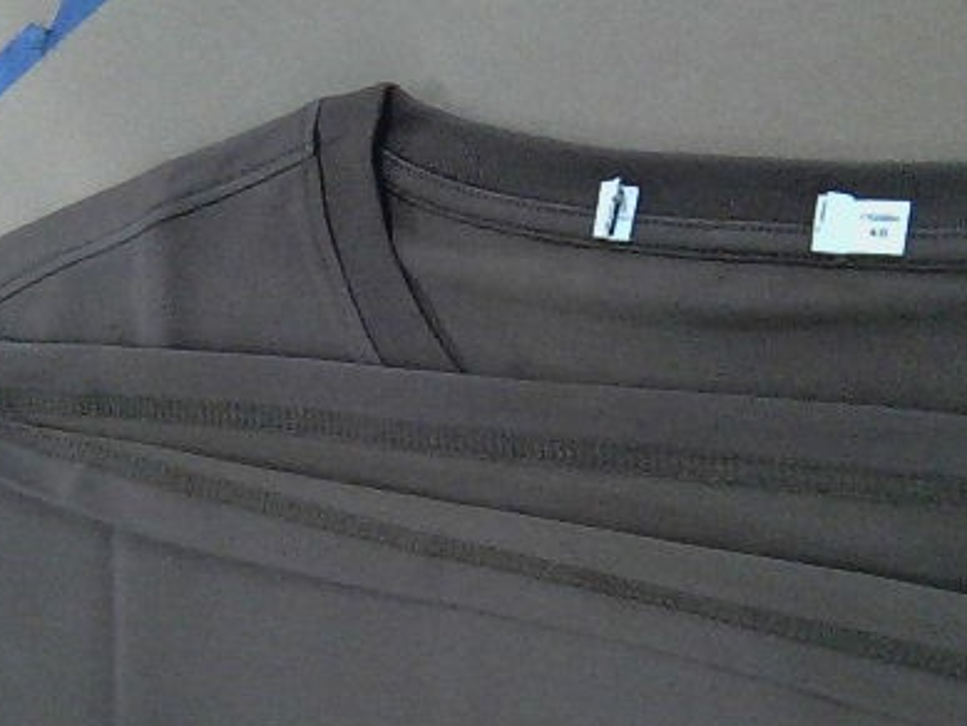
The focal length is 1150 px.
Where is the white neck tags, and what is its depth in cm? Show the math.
Location: (615, 207)
Endpoints: (611, 240), (621, 176)
Size in the image = √((621 - 611)² + (240 - 176)²) = 65 px
True size ≈ 1.5 cm
Depth = focal length × true size / size in the image = 1150 × 1.5 / 65 = 26.5 cm
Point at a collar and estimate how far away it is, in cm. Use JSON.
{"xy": [724, 197], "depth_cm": 26.3}
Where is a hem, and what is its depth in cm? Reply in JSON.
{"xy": [597, 468], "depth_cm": 28.2}
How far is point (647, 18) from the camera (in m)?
0.267
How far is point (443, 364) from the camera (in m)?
0.294
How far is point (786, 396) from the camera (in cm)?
26.4
